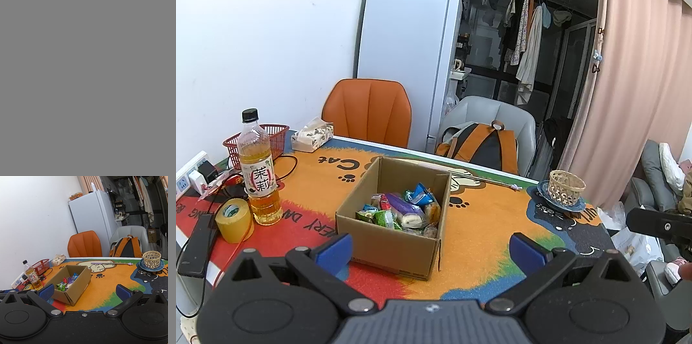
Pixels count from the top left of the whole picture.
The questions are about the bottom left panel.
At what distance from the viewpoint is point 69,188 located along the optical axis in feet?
4.34

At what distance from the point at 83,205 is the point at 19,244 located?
0.97 meters

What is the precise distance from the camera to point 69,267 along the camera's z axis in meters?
0.57

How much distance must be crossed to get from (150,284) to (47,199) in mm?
1373

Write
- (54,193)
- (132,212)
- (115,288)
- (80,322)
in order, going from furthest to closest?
1. (132,212)
2. (54,193)
3. (115,288)
4. (80,322)

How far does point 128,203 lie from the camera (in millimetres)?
2596

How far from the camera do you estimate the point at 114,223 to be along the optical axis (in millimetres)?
1452

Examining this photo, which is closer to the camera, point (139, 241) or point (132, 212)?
point (139, 241)

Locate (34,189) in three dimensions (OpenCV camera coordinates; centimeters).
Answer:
(-61.1, -87.7, 84.6)

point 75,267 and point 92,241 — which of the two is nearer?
point 75,267

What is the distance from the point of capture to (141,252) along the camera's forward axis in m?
0.77

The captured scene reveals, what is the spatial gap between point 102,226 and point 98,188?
2.613ft

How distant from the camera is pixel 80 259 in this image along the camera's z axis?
86.7 cm

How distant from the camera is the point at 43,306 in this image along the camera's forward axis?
0.200 feet

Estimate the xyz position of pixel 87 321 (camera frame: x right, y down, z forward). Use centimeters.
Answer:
(0.2, 3.6, 4.8)

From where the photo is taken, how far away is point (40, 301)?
0.07 m

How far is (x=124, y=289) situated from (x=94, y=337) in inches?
3.17
